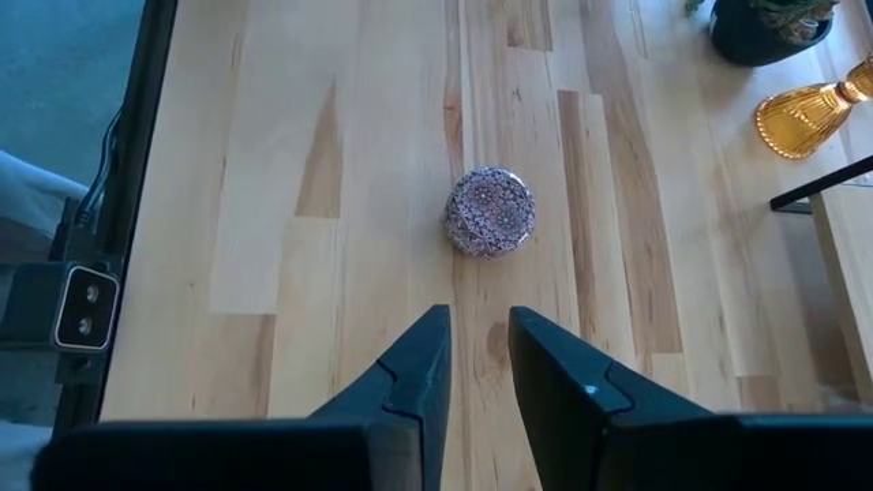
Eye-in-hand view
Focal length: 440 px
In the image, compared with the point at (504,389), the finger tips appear higher.
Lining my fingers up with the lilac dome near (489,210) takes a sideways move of 1.9 cm to the right.
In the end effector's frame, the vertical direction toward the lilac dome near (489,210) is down.
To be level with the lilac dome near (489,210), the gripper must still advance 19.9 cm.
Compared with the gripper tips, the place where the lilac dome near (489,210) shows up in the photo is higher.
